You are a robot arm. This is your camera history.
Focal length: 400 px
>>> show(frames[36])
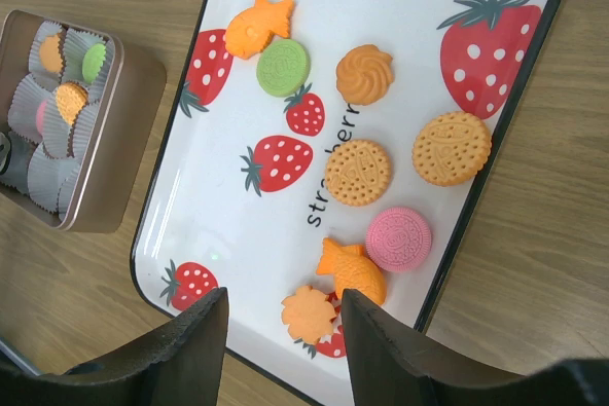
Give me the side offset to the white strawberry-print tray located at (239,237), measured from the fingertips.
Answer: left: 4 centimetres
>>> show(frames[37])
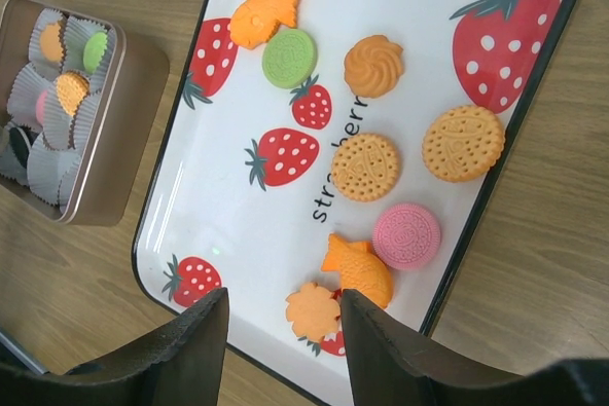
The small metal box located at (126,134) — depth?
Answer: 36 centimetres
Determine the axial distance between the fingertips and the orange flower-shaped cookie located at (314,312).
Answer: 7 centimetres
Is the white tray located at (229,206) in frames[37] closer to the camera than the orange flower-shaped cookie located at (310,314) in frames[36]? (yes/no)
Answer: no
